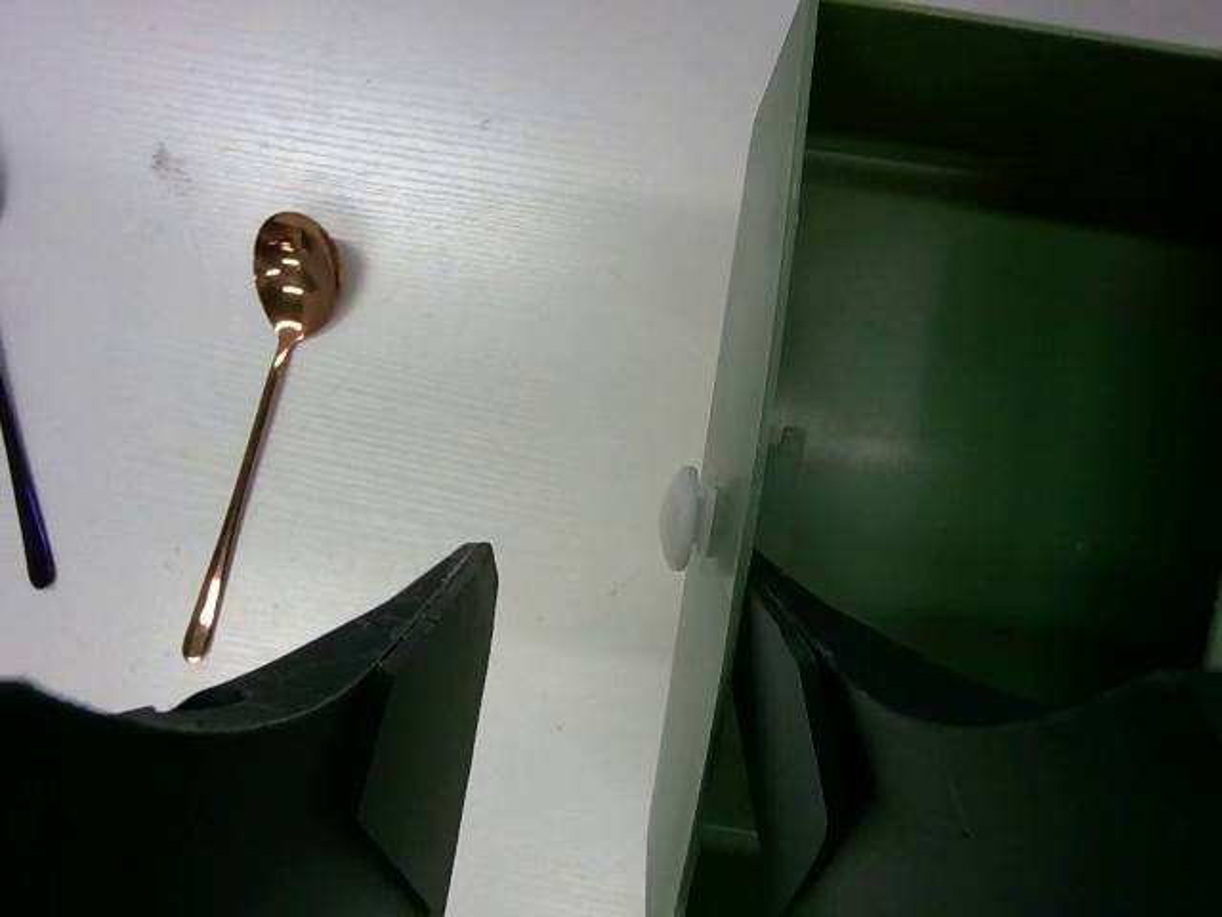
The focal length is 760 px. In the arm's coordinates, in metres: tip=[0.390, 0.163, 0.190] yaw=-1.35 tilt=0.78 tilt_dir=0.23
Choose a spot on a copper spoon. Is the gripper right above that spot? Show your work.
Copper spoon: pixel (294, 249)
Going straight down, the gripper lands at: (613, 469)
Gap right in the picture ≈ -0.126 m
Gap up in the picture ≈ 0.092 m
Picture right, in the arm's axes = (cos(yaw), sin(yaw)) = (cos(-1.35), sin(-1.35)) = (0.219, -0.976)
Picture up, in the arm's axes = (-sin(yaw), cos(yaw)) = (0.976, 0.219)
Move = gap right * picture right + gap up * picture up = -0.126 * (0.219, -0.976) + 0.092 * (0.976, 0.219) = (0.062, 0.143) m
Target = tip + move = (0.390, 0.163) + (0.062, 0.143) = (0.452, 0.306) m
Distance to move = sqrt(0.062^2 + 0.143^2) = 0.156 m
Lined up (within 0.02 m)? 0.156 >= 0.02, so no
